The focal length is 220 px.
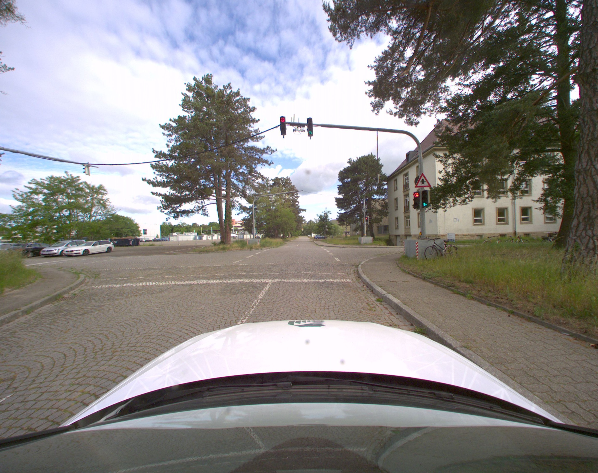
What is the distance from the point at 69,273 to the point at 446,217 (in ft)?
113

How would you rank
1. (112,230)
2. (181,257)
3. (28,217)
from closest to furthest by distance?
1. (181,257)
2. (28,217)
3. (112,230)

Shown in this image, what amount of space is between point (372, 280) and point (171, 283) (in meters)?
6.91

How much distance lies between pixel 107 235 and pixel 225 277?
40.2 meters

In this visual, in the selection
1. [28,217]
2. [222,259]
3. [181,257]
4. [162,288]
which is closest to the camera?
[162,288]

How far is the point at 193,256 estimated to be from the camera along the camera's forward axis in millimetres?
17906

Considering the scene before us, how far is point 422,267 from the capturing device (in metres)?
7.82

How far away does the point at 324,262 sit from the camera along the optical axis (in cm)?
1204

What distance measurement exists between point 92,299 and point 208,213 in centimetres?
2817

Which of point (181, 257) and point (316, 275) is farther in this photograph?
point (181, 257)

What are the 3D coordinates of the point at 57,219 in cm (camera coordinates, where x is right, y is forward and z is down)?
(-3146, 2865, -202)

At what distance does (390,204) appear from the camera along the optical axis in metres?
43.8

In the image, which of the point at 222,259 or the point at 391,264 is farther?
the point at 222,259

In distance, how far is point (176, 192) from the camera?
87.9 feet

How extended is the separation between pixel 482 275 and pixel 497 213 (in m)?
30.7

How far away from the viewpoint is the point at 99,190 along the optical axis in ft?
110

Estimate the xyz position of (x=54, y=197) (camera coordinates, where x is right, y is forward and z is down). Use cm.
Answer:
(-3214, 2892, -482)

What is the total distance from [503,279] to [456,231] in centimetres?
2799

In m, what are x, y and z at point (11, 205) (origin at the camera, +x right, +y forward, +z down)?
(-35.74, 27.44, -3.53)

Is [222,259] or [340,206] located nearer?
[222,259]

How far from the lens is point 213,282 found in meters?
7.78

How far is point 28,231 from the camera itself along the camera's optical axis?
2799cm

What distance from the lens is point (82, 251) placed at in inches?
888
